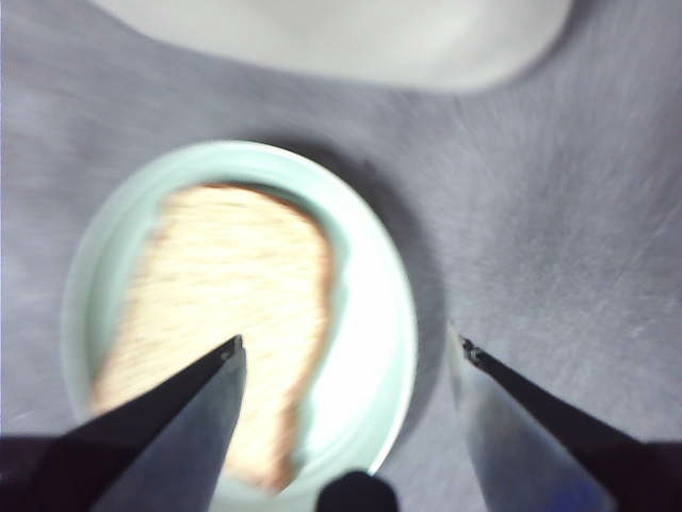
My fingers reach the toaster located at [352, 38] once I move 0.001m right, 0.083m up and 0.096m forward.
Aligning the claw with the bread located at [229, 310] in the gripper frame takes 0.062m left and 0.045m down.
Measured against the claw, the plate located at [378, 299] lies right.
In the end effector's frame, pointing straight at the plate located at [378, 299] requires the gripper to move down.
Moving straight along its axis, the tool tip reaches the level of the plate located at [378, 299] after 0.102m.
